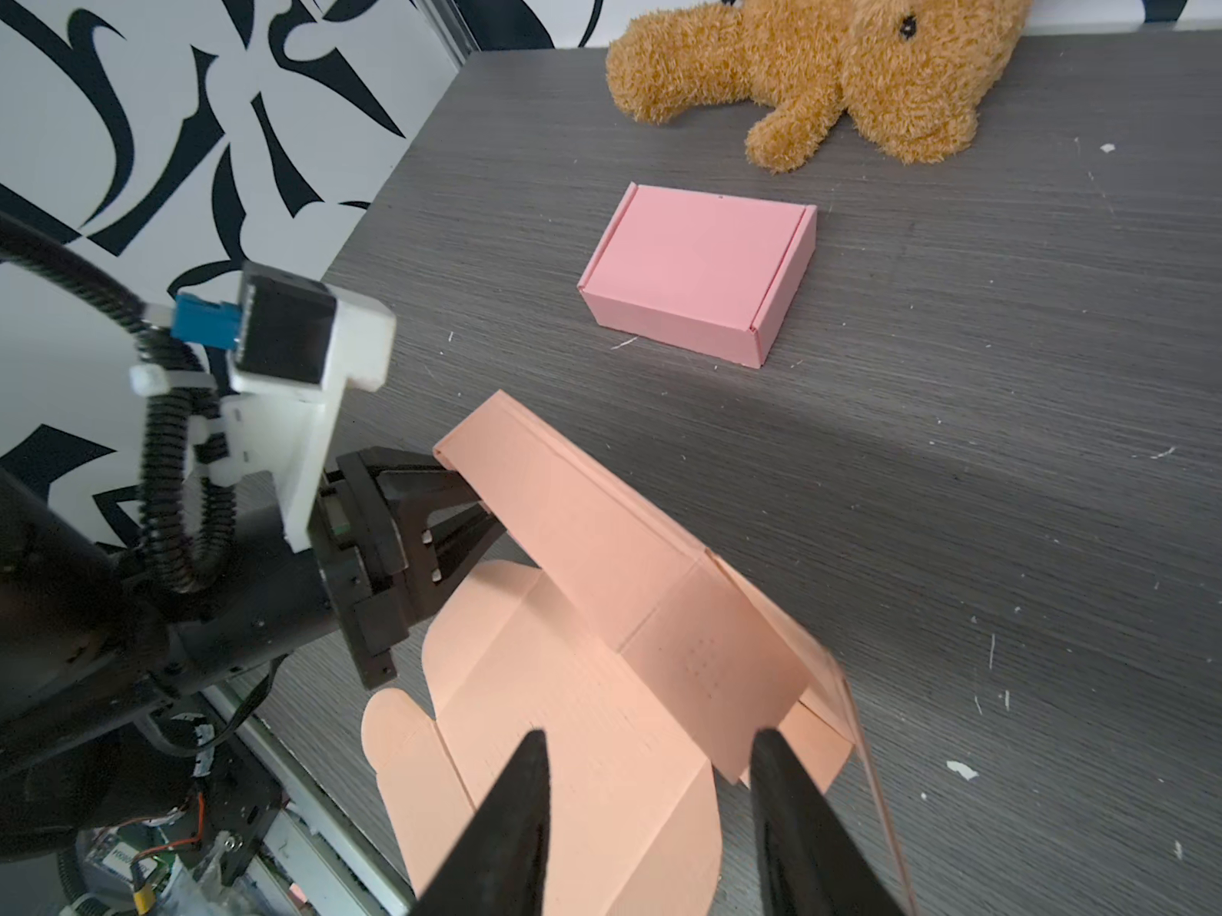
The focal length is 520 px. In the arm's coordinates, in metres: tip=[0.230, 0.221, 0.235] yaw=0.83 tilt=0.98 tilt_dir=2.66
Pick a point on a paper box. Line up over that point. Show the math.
Paper box: at (622, 645)
Spot straight below the gripper: (715, 746)
Offset right in the picture: about -0.023 m
Offset up in the picture: about 0.024 m
Picture right, in the arm's axes = (cos(yaw), sin(yaw)) = (cos(0.83), sin(0.83)) = (0.675, 0.738)
Picture up, in the arm's axes = (-sin(yaw), cos(yaw)) = (-0.738, 0.675)
Move = offset right * picture right + offset up * picture up = -0.023 * (0.675, 0.738) + 0.024 * (-0.738, 0.675) = (-0.033, -0.001) m
New position = tip + move = (0.230, 0.221) + (-0.033, -0.001) = (0.197, 0.220) m
Distance to move = sqrt((-0.033)^2 + (-0.001)^2) = 0.033 m
Lined up before the move (within 0.02 m)? 0.033 >= 0.02, so no
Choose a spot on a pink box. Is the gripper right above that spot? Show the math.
Pink box: at (694, 273)
Spot straight below the gripper: (715, 746)
Offset right in the picture: about -0.029 m
Offset up in the picture: about 0.280 m
Picture right, in the arm's axes = (cos(yaw), sin(yaw)) = (cos(0.83), sin(0.83)) = (0.675, 0.738)
Picture up, in the arm's axes = (-sin(yaw), cos(yaw)) = (-0.738, 0.675)
Move = offset right * picture right + offset up * picture up = -0.029 * (0.675, 0.738) + 0.280 * (-0.738, 0.675) = (-0.226, 0.168) m
New position = tip + move = (0.230, 0.221) + (-0.226, 0.168) = (0.004, 0.389) m
Distance to move = sqrt((-0.226)^2 + 0.168^2) = 0.282 m
Lined up (within 0.02 m)? 0.282 >= 0.02, so no
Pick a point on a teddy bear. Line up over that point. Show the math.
Teddy bear: at (898, 59)
Spot straight below the gripper: (715, 746)
Offset right in the picture: about 0.128 m
Offset up in the picture: about 0.385 m
Picture right, in the arm's axes = (cos(yaw), sin(yaw)) = (cos(0.83), sin(0.83)) = (0.675, 0.738)
Picture up, in the arm's axes = (-sin(yaw), cos(yaw)) = (-0.738, 0.675)
Move = offset right * picture right + offset up * picture up = 0.128 * (0.675, 0.738) + 0.385 * (-0.738, 0.675) = (-0.198, 0.354) m
New position = tip + move = (0.230, 0.221) + (-0.198, 0.354) = (0.032, 0.575) m
Distance to move = sqrt((-0.198)^2 + 0.354^2) = 0.406 m
Lined up before the move (within 0.02 m)? 0.406 >= 0.02, so no
